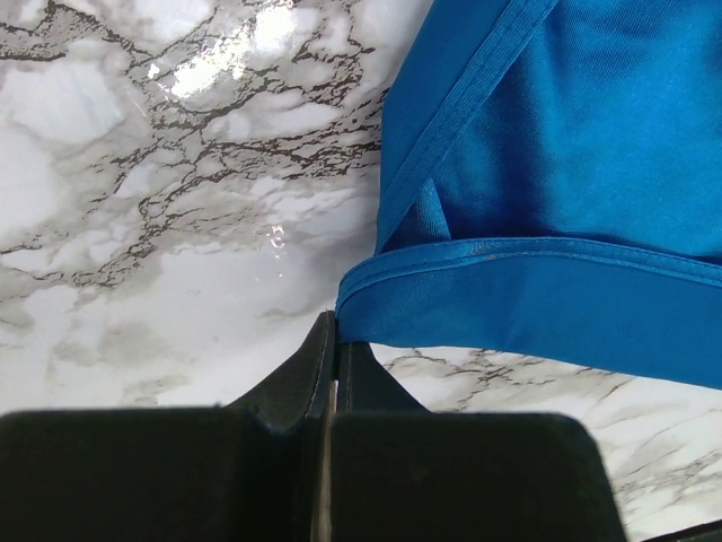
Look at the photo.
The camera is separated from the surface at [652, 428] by 21.7 cm.
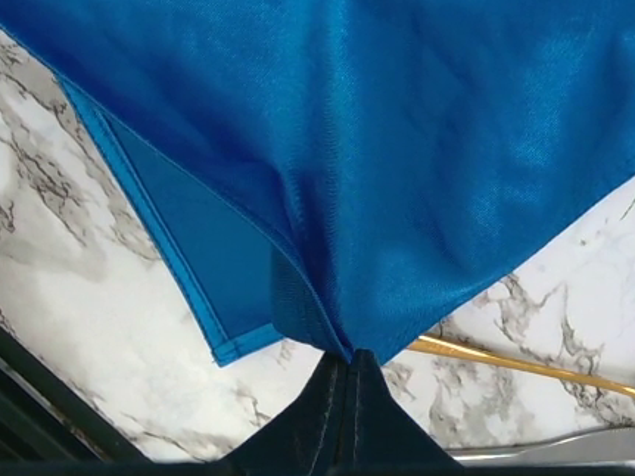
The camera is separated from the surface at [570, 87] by 20.9 cm.
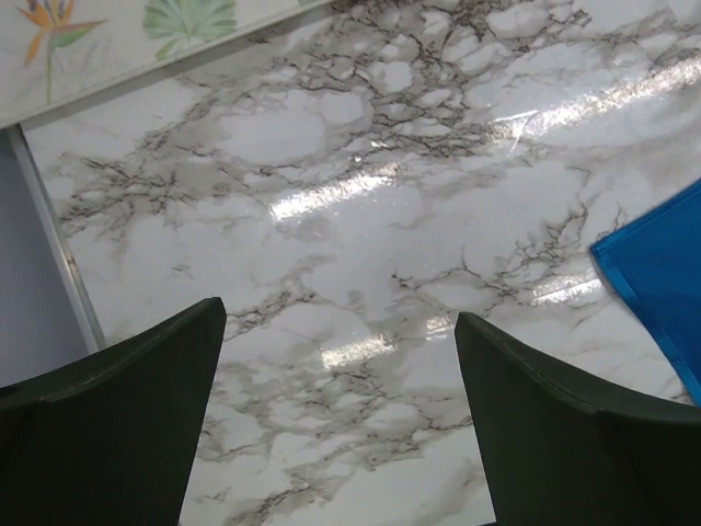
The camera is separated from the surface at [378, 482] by 35.4 cm.
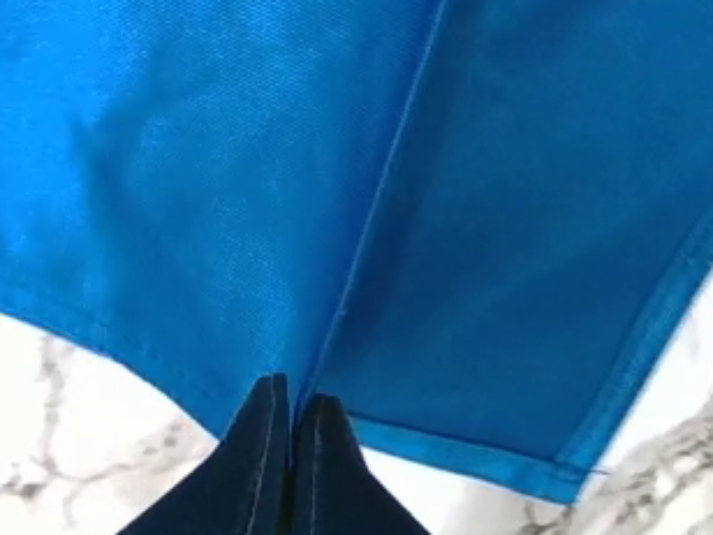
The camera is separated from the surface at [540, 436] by 18.1 cm.
